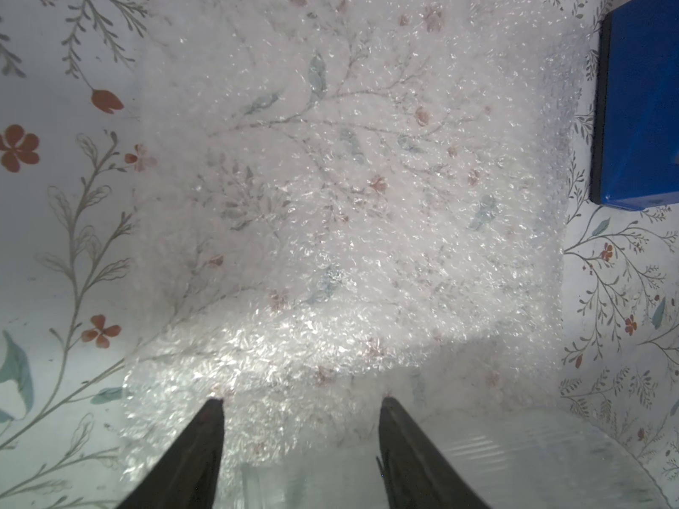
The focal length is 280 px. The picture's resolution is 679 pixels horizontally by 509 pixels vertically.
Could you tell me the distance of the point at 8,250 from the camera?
0.343 ft

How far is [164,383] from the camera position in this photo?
128mm

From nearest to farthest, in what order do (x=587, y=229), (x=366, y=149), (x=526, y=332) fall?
(x=366, y=149), (x=526, y=332), (x=587, y=229)

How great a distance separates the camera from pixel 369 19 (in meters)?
0.166

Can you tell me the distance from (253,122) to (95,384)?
0.452ft

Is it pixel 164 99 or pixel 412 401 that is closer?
pixel 164 99

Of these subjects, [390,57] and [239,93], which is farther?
[390,57]

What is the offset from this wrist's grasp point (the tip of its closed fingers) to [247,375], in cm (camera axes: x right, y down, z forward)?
(-3.9, 0.9, 4.8)

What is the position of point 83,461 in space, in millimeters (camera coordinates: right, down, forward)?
(-115, 87, 117)

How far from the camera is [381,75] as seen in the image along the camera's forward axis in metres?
0.170

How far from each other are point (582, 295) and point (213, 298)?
27.8cm

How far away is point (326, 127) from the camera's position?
15.7 centimetres

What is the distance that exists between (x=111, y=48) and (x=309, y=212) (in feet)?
0.375

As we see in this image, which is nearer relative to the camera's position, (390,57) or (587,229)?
(390,57)

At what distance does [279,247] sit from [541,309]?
0.201 m

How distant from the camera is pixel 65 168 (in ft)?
0.366

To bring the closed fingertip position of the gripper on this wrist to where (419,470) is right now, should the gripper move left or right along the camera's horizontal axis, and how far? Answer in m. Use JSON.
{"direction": "right", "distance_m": 0.028}

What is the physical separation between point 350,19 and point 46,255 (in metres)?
0.189

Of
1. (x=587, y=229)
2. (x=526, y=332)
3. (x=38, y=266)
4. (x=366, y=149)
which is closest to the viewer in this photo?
(x=38, y=266)

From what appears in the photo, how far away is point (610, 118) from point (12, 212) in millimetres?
386

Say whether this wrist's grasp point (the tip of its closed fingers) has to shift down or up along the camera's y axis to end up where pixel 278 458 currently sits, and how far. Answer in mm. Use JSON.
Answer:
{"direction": "down", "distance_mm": 53}

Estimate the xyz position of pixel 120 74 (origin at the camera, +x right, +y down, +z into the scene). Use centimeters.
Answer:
(-10.0, -7.7, 11.9)

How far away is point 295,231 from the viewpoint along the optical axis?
152 mm

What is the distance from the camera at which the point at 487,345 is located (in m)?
0.207

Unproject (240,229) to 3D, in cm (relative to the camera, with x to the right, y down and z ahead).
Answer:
(-5.1, -1.2, 14.1)

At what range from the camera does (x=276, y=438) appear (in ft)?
0.492

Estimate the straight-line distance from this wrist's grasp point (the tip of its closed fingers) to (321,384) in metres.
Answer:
0.068
